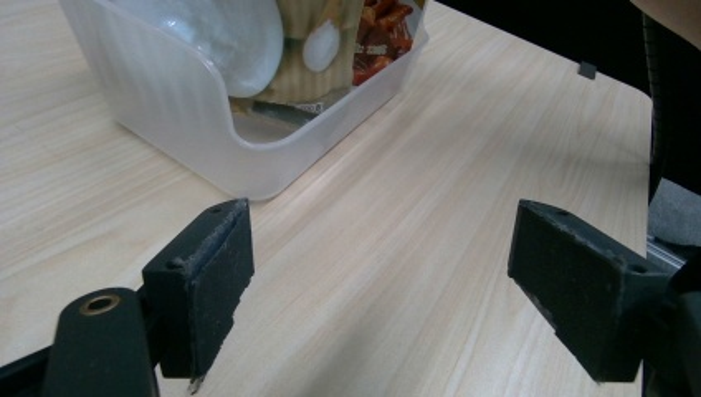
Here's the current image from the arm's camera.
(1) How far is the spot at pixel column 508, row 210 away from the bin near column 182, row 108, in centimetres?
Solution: approx 21.6 centimetres
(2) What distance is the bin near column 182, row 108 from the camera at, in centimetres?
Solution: Estimated at 16.8 centimetres.
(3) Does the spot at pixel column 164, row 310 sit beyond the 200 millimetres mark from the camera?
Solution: No.
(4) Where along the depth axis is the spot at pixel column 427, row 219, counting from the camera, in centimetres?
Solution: 23.3 centimetres.
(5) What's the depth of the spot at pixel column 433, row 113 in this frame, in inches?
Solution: It's 12.7 inches away.
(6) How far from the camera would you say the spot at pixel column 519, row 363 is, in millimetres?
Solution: Depth: 181 millimetres.
